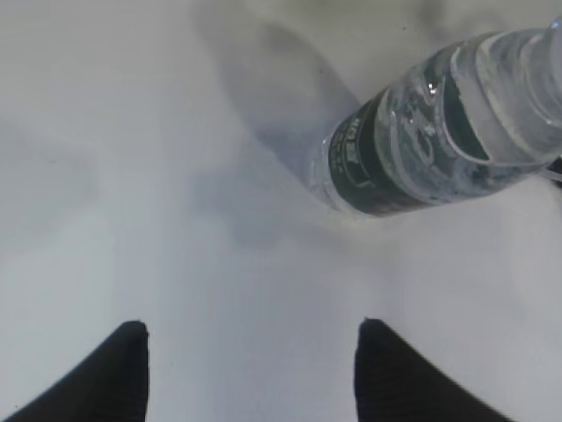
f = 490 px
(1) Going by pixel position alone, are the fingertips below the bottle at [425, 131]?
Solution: yes
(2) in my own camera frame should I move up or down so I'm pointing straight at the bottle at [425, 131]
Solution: up
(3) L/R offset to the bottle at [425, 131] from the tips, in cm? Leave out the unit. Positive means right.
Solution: 6.3
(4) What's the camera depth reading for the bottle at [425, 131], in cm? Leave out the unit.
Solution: 18.1
